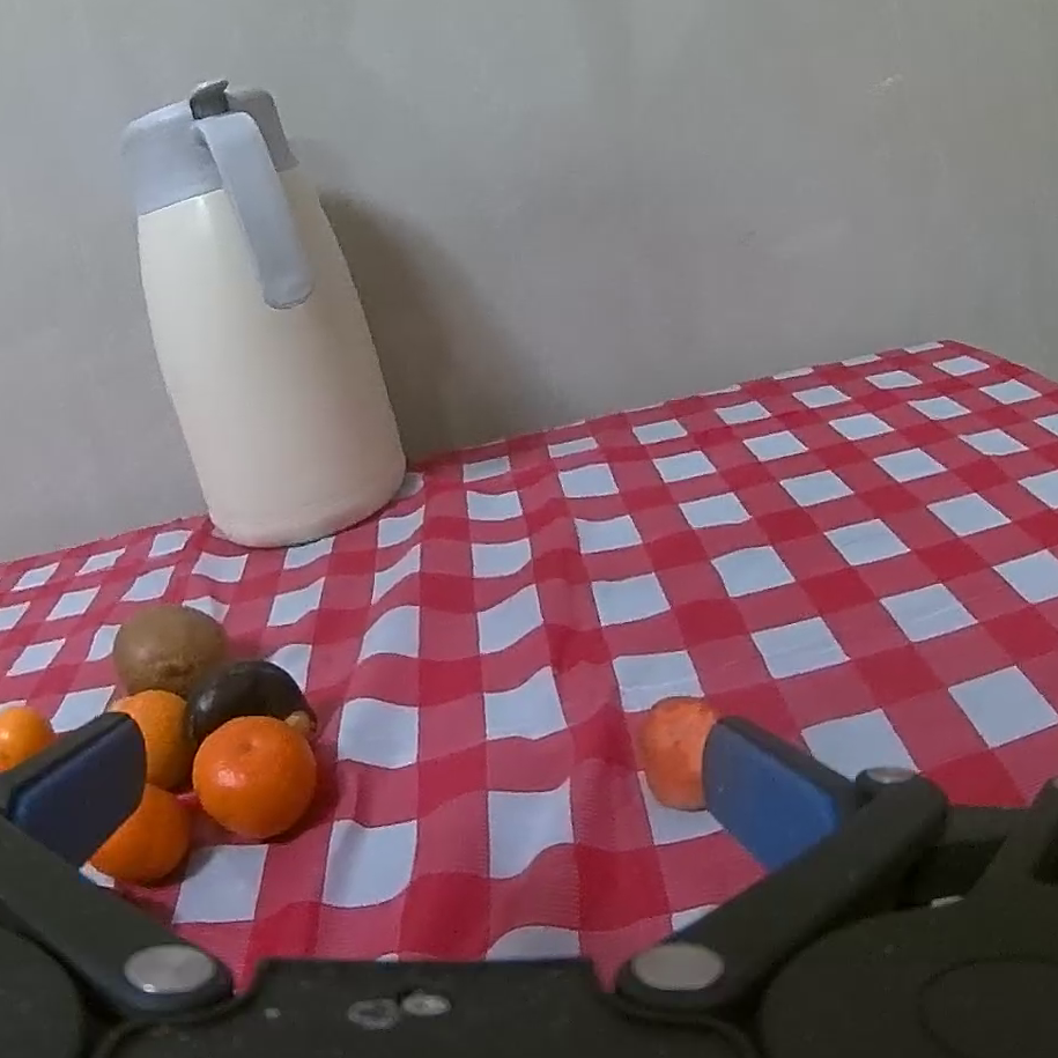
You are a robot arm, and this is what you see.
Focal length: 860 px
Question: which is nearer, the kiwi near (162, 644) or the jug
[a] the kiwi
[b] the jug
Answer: [a] the kiwi

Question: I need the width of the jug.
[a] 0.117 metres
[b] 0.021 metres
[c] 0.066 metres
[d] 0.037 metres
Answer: [a] 0.117 metres

